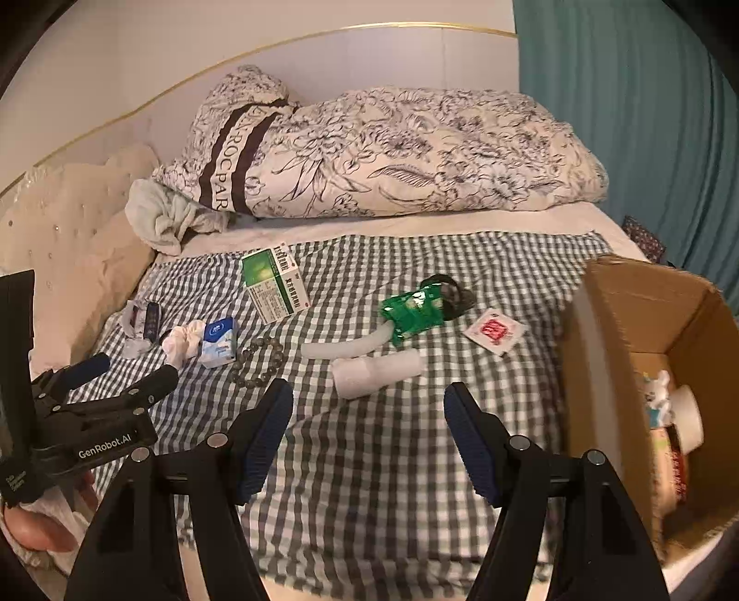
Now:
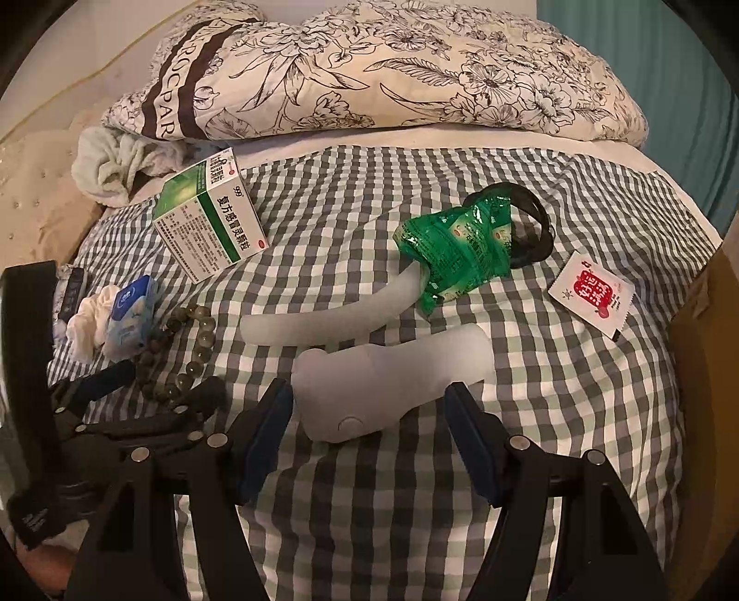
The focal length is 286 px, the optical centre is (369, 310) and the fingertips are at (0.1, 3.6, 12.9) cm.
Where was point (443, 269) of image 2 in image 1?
[402, 322]
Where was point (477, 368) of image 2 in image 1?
[414, 367]
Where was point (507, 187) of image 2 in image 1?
[438, 278]
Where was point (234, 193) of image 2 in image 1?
[295, 277]
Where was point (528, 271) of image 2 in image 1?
[456, 321]
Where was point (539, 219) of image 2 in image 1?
[458, 294]
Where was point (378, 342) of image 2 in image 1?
[370, 356]
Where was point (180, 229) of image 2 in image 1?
[263, 293]
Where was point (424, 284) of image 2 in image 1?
[393, 330]
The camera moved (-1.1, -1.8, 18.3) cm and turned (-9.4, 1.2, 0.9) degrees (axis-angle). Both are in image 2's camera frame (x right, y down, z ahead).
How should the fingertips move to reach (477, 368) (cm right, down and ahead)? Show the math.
Match in image 1: (414, 367)
Lens distortion: too large to triangulate
Depth ≈ 13.7 cm
Right of the camera ≈ 5.5 cm
Down from the camera ≈ 3.0 cm
From the fingertips = (right, down, depth) − fingertips = (5.5, 3.0, 13.7) − (0.1, 3.6, 12.9) = (5.4, -0.6, 0.8) cm
Between the fingers? no
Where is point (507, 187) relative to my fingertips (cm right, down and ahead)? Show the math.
Match in image 1: (438, 278)
Lens distortion: too large to triangulate
Depth ≈ 16.5 cm
Right of the camera ≈ 9.4 cm
Down from the camera ≈ -8.4 cm
From the fingertips = (right, down, depth) − fingertips = (9.4, -8.4, 16.5) − (0.1, 3.6, 12.9) = (9.3, -12.0, 3.6) cm
Between the fingers? no
